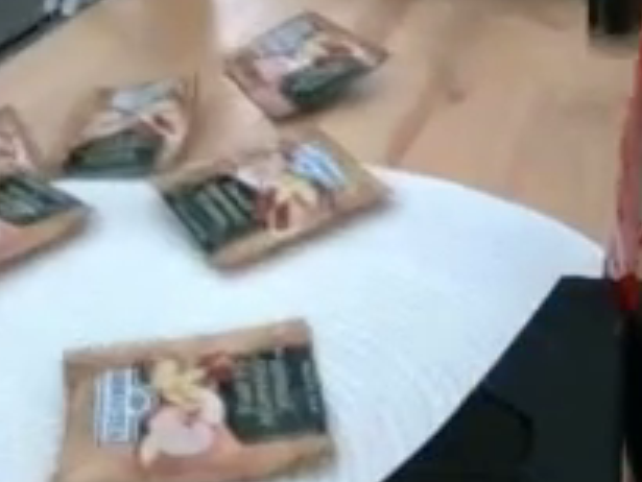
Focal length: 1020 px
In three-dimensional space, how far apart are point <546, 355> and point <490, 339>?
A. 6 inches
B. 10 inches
B.
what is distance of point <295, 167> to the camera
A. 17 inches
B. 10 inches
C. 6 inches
A.
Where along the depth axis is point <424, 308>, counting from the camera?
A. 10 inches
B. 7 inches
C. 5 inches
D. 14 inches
D.
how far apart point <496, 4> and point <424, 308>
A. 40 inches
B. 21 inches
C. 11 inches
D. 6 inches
C.
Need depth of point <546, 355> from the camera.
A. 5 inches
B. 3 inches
B.
